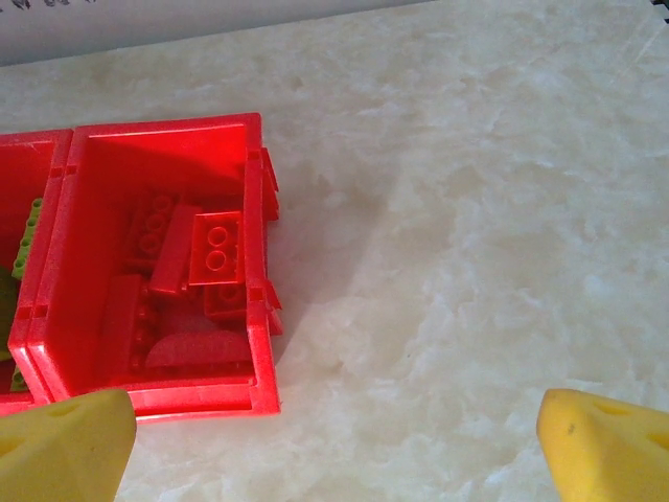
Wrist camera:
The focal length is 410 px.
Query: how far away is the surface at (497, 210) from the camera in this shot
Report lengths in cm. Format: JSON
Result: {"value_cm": 32.0}
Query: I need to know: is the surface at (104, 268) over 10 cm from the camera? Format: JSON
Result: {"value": true}
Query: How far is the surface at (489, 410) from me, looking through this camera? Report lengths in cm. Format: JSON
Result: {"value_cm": 26.1}
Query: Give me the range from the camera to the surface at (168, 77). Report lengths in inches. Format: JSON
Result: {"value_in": 15.2}
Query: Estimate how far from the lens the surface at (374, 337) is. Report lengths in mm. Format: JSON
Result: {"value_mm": 282}
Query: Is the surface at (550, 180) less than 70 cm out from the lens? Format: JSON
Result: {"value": true}
